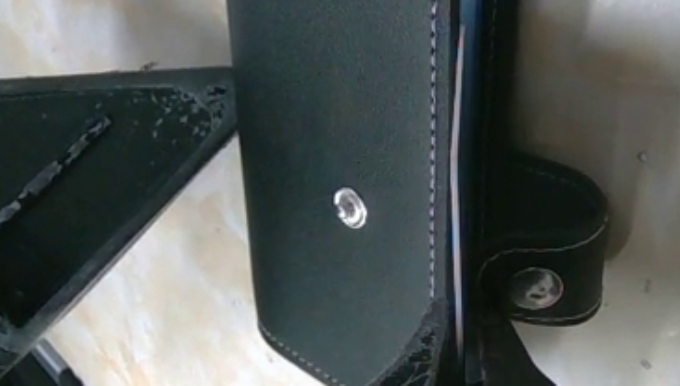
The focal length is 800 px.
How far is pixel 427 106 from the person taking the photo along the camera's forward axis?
0.151m

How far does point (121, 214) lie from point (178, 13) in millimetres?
66

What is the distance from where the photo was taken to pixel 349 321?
0.631 feet

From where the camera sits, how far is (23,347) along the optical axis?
7.77 inches

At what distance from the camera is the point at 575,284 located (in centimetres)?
15.0

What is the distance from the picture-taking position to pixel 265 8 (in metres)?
0.180

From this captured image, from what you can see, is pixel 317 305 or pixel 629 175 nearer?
pixel 629 175

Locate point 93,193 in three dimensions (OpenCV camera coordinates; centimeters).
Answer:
(-5.6, 0.0, 20.1)

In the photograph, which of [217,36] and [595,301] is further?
[217,36]

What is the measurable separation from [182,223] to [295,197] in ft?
0.302

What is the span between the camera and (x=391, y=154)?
0.163m

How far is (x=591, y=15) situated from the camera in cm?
13.9

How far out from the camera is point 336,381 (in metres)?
0.205

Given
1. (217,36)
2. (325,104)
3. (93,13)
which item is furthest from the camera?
(93,13)

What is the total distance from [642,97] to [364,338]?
0.087 meters

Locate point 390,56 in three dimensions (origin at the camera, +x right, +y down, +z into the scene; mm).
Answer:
(10, -26, 154)

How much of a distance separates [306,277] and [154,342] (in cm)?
14.0

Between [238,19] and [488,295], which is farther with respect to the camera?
[238,19]

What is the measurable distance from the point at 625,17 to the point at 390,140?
0.170 feet

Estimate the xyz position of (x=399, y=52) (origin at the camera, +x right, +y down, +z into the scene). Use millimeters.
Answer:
(12, -26, 152)

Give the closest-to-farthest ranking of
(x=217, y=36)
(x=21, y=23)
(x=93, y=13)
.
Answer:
1. (x=217, y=36)
2. (x=93, y=13)
3. (x=21, y=23)

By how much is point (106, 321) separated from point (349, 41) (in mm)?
225

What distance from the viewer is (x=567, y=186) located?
15.0 centimetres
